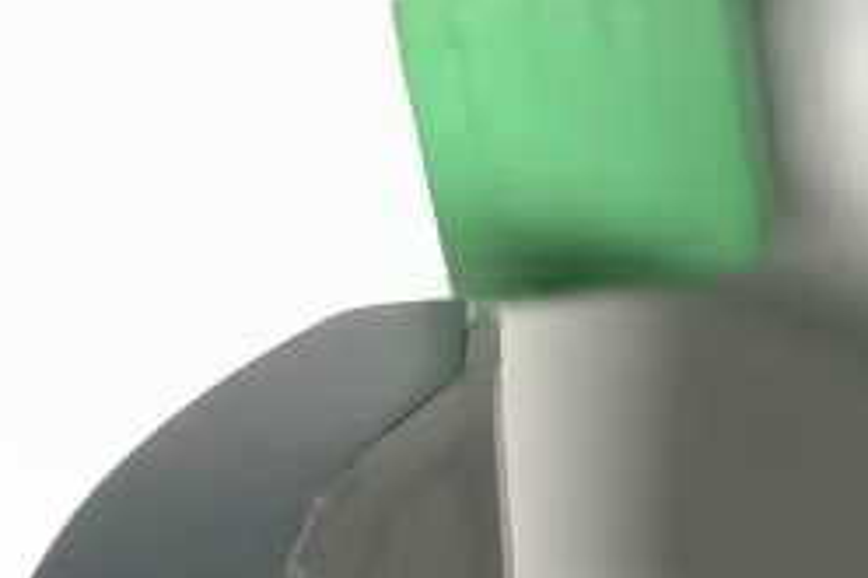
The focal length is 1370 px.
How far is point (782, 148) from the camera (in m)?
0.197
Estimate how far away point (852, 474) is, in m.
0.218
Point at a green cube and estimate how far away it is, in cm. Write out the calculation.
Location: (582, 71)
Opposite edges: (418, 132), (758, 83)
Size in pixels = √((758 - 418)² + (132 - 83)²) = 344 px
Actual size ≈ 4.1 cm
Depth = focal length × actual size / size in pixels = 1370 × 4.1 / 344 = 16.3 cm
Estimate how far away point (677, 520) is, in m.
0.228
